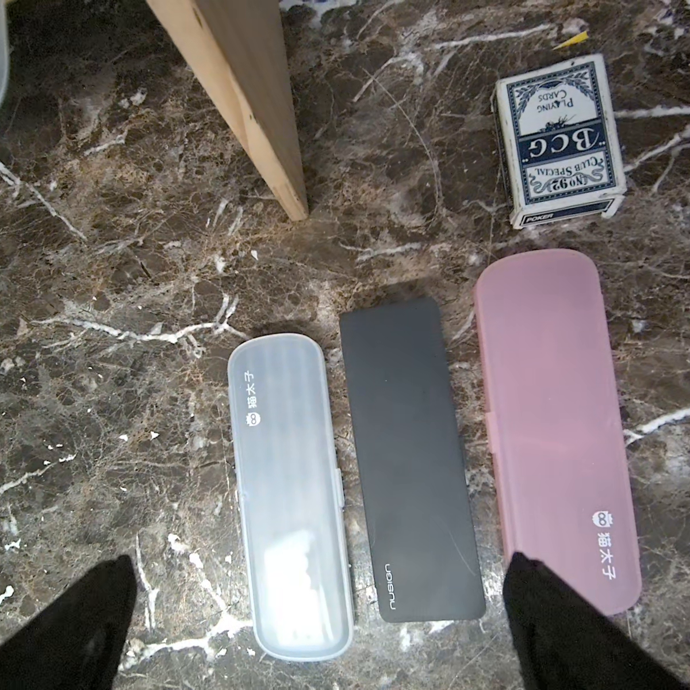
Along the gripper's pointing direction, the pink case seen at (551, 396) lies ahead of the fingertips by 155 millimeters.
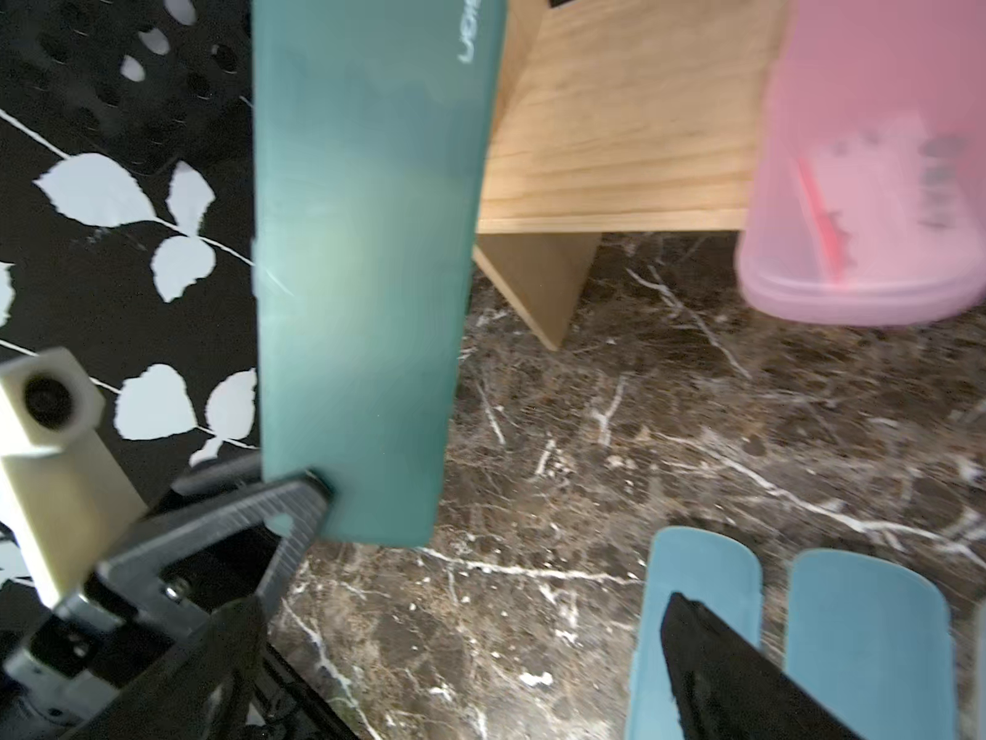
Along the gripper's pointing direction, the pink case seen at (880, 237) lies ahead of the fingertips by 93 millimeters.
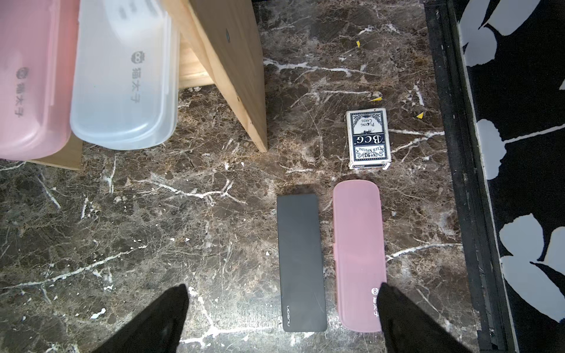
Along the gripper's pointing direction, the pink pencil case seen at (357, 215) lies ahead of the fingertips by 207 millimeters.
